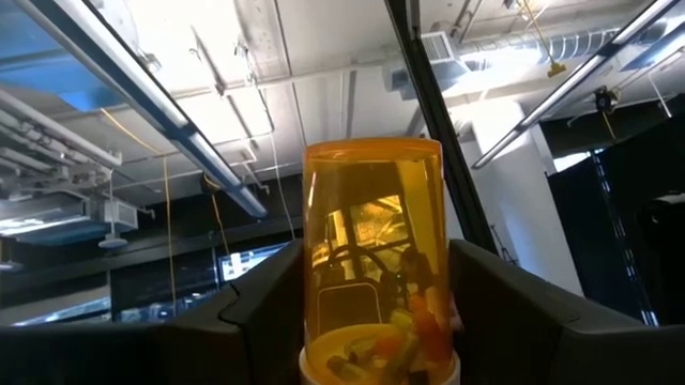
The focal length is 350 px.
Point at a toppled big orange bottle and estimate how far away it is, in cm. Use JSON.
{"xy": [377, 290], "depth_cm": 8.7}
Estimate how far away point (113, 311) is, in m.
4.307
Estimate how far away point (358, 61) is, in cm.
308.8
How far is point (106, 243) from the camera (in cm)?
426.2
